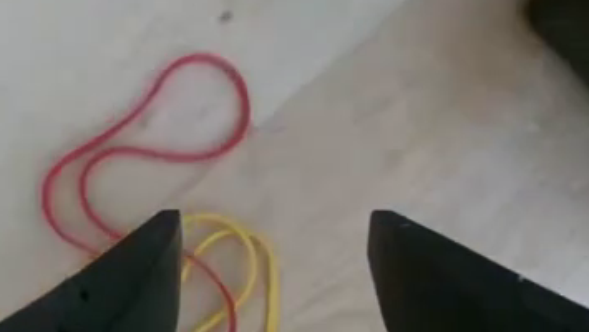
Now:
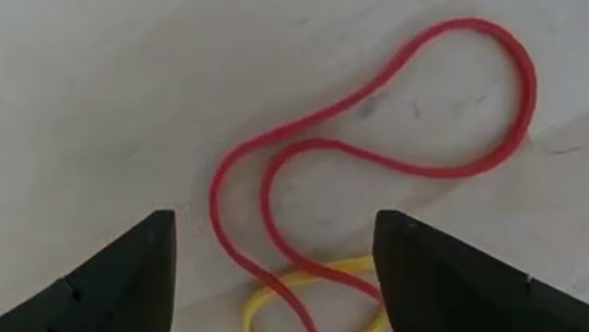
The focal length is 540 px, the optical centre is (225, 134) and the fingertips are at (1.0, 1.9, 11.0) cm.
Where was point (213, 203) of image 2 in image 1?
[45, 203]
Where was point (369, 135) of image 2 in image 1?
[147, 140]
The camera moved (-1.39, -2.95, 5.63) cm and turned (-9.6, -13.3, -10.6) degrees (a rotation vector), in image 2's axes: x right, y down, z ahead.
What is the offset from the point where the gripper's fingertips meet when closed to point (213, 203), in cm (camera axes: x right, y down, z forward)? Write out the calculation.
Match in image 1: (45, 203)
Lens distortion: small
With the camera's turn undone = (45, 203) rotated by (9.6, 13.3, 10.6) degrees = (176, 90)
Disparity in y = 90 - 203 = -113 px
Pixels from centre = 90 - 134 = -44 px
Depth = (focal length · move down - pixels from centre · move ahead) / disparity = (540 · (-2.95) - (-44) · 5.63) / (-113) = (-1593 - (-247.72)) / (-113) = -1345.28 / (-113) = 11.9 cm
Right of the camera = (x - centre x) · depth / focal length = (213 - 225) · 11.9 / 540 = -0.3 cm
Down from the camera = (y - centre y) · depth / focal length = (203 - 134) · 11.9 / 540 = 1.5 cm
Offset = (right, down, depth) - fingertips = (-0.3, 1.5, 11.9) - (1.0, 1.9, 11.0) = (-1.3, -0.4, 0.9) cm
Between the fingers? maybe
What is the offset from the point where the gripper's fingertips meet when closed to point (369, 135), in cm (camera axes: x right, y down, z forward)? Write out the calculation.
Match in image 1: (147, 140)
Lens distortion: small
With the camera's turn undone = (147, 140) rotated by (9.6, 13.3, 10.6) degrees = (281, 46)
Disparity in y = 46 - 135 = -89 px
Pixels from centre = 46 - 134 = -88 px
Depth = (focal length · move down - pixels from centre · move ahead) / disparity = (540 · (-2.95) - (-88) · 5.63) / (-89) = (-1593 - (-495.44)) / (-89) = -1097.56 / (-89) = 12.3 cm
Right of the camera = (x - centre x) · depth / focal length = (369 - 225) · 12.3 / 540 = 3.3 cm
Down from the camera = (y - centre y) · depth / focal length = (135 - 134) · 12.3 / 540 = 0.0 cm
Offset = (right, down, depth) - fingertips = (3.3, 0.0, 12.3) - (1.0, 1.9, 11.0) = (2.3, -1.9, 1.3) cm
Between the fingers? no
